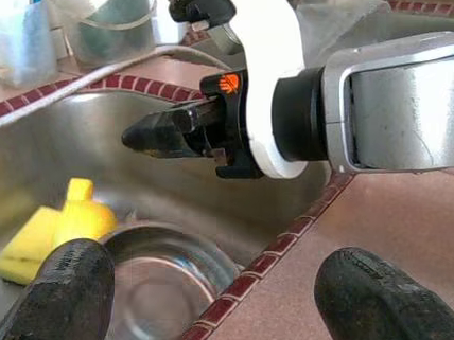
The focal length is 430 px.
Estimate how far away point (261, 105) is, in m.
0.222
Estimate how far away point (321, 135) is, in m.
0.215
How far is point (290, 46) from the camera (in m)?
0.222
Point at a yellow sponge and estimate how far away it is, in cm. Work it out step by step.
Pixel: (18, 263)
Edges: (7, 278), (57, 211)
Apparent size = sqrt((57 - 7)^2 + (278 - 211)^2) = 84 px
Physical size: about 9.0 cm
Distance = focal length * physical size / apparent size = 430 * 9.0 / 84 = 46.1 cm
